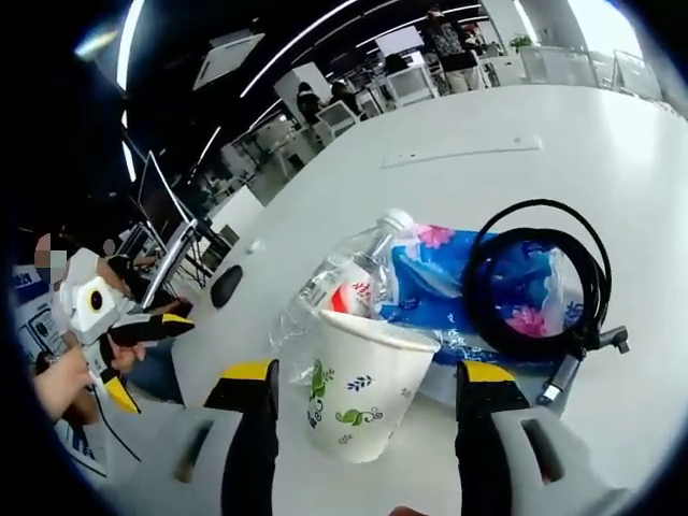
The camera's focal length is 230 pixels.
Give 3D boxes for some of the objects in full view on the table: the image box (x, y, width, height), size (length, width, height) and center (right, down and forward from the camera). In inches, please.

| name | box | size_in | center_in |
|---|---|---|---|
| white paper cup | [306, 311, 134, 152] | [3.1, 1.9, 3.2] | [0.6, 3.2, 4.2] |

